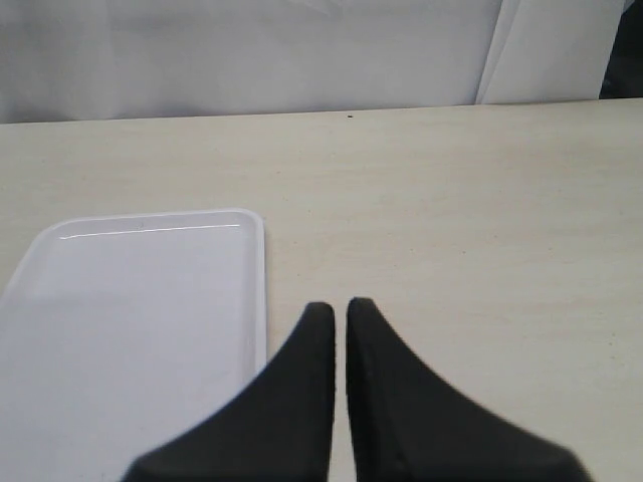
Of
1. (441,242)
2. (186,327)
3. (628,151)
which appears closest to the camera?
(186,327)

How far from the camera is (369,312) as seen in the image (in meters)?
0.107

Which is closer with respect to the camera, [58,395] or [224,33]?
[58,395]

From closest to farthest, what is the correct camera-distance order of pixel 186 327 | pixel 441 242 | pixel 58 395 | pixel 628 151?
1. pixel 58 395
2. pixel 186 327
3. pixel 441 242
4. pixel 628 151

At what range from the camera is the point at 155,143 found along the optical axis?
0.632 meters

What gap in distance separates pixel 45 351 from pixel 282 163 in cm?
32.1

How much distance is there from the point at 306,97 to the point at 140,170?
26.1 centimetres

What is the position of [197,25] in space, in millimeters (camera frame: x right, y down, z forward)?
(-158, -252, 642)

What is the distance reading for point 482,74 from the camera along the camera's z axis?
0.708 m

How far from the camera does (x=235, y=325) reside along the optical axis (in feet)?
1.245

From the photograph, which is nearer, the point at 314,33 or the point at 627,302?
the point at 627,302

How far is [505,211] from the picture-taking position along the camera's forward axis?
1.655ft

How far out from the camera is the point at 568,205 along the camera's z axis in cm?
51.4

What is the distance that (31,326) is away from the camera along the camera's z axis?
37.9 cm

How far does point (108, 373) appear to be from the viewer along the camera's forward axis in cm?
34.5

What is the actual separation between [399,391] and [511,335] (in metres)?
0.329

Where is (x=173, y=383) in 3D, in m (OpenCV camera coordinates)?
(-0.099, 0.110, 0.338)

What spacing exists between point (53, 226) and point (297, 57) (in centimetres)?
37.8

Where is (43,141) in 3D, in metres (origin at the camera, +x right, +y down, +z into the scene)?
(-0.351, -0.102, 0.636)

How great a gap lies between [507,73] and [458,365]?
1.652 feet

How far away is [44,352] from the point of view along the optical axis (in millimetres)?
359

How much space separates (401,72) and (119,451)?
1.894 feet

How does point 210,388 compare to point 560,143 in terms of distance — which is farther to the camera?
point 560,143
